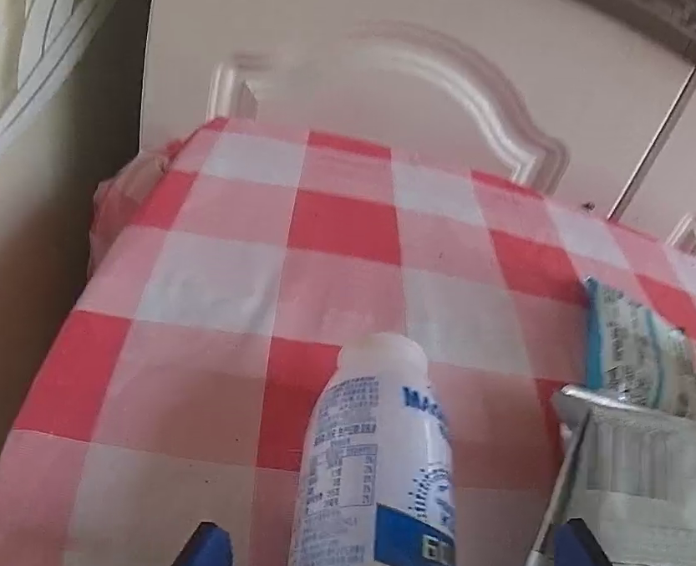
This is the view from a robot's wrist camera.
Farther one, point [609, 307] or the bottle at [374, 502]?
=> Probably point [609, 307].
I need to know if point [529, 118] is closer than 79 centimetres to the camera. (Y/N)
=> Y
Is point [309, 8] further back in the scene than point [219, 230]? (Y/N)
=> Y
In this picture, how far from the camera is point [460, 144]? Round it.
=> I'd say 38 centimetres.
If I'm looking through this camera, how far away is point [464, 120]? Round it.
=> Around 37 centimetres.
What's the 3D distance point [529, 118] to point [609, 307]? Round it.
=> I get 19 centimetres.
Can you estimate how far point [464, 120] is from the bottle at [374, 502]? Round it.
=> Around 33 centimetres, point to point.
